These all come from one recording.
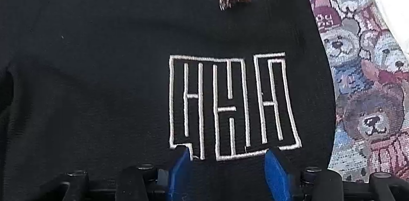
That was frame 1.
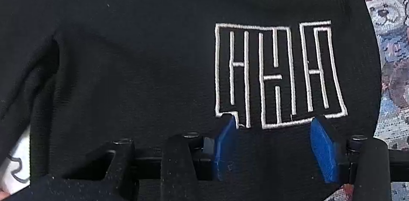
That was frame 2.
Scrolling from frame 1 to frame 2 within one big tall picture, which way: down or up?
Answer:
down
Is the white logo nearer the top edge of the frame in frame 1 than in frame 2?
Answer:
no
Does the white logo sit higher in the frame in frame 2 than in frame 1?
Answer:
yes
